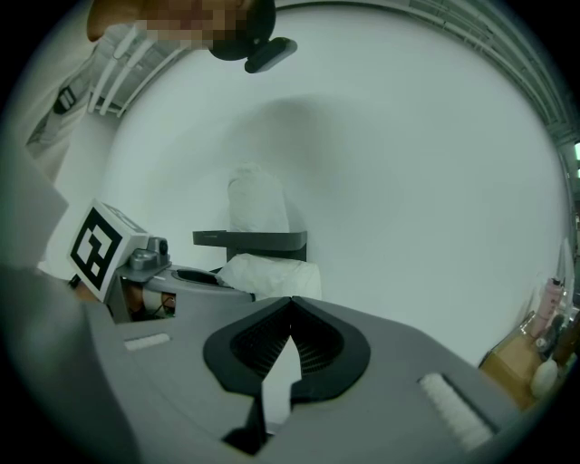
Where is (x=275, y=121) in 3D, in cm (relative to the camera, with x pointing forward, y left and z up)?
(24.2, 3.3, 22.6)

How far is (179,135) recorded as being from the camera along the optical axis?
11.93 inches

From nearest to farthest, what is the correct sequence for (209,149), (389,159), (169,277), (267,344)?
(267,344), (169,277), (389,159), (209,149)

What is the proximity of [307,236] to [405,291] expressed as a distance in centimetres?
20.8

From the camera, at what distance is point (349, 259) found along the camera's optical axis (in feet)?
0.721

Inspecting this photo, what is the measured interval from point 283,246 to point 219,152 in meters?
0.275

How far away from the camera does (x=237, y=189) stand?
0.171m

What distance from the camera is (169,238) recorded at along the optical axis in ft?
1.000

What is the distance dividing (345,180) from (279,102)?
23.3cm

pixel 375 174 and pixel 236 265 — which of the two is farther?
pixel 375 174

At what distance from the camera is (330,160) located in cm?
22.2

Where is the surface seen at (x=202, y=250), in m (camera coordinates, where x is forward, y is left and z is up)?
(0.283, 0.206, -0.047)

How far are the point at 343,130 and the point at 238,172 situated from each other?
0.674ft

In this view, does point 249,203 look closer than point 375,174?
Yes

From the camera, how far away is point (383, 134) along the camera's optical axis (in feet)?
0.651

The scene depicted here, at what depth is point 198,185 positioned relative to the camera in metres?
0.282

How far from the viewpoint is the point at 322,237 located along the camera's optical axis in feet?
0.751

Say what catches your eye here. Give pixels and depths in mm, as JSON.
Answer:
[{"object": "dark grey holder", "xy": [249, 240], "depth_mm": 162}, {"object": "white wall", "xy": [408, 162], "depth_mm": 190}]
